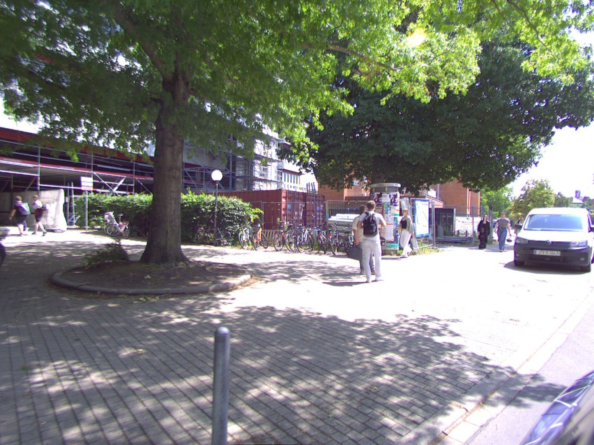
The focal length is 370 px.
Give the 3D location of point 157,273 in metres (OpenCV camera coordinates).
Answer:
(-2.59, 0.92, 6.67)

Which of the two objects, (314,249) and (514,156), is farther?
(514,156)

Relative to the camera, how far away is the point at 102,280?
6.18 m

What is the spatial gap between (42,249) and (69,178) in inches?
675

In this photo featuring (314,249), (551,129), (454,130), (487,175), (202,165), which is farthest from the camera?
(202,165)

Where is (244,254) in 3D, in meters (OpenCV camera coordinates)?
(-1.77, 1.05, 12.32)

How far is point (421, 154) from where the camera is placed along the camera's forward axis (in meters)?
23.4

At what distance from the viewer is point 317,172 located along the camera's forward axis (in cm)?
2946

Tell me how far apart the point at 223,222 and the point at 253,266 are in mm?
6631

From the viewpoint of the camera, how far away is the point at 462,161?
90.9 ft

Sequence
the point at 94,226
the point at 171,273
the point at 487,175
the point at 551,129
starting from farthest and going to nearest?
the point at 487,175
the point at 551,129
the point at 94,226
the point at 171,273

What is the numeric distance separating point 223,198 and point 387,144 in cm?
1545

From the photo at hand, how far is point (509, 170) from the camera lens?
1060 inches

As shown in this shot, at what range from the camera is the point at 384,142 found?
29.1 metres

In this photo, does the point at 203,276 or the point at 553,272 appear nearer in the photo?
the point at 203,276

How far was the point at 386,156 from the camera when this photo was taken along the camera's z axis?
2928 centimetres

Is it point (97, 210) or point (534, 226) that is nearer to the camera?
point (534, 226)

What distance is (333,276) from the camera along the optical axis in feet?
28.4

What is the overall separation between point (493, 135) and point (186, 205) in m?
21.3

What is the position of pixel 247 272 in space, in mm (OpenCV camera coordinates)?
(-1080, 1034, 7869)

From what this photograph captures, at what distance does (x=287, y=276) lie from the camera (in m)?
8.36

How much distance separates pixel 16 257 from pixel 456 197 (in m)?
57.2

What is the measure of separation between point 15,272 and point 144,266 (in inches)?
120
